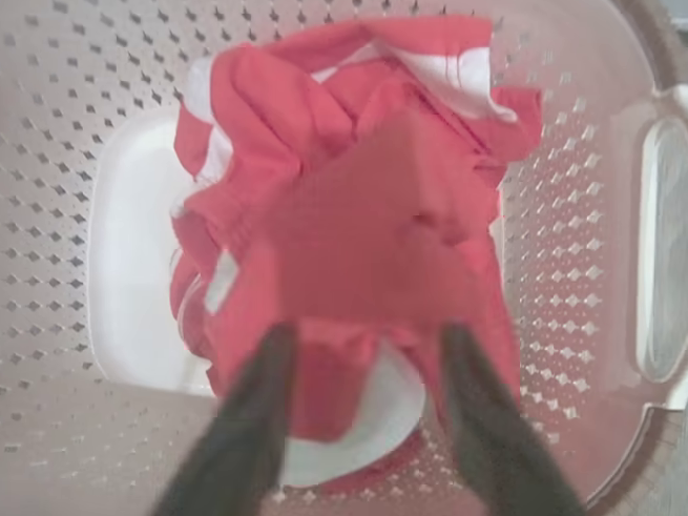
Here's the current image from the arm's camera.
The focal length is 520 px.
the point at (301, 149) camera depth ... 24 centimetres
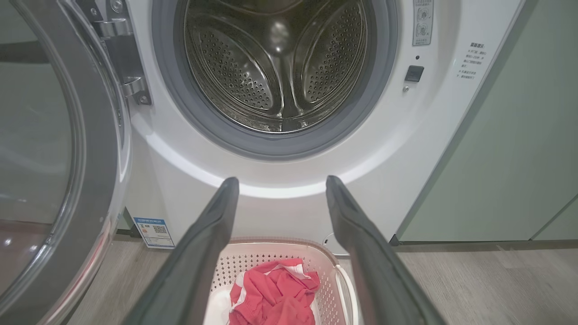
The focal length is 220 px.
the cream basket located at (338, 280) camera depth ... 42 centimetres
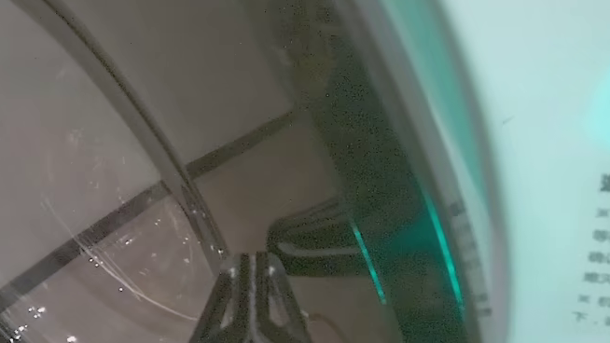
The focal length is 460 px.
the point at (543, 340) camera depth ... 16 centimetres
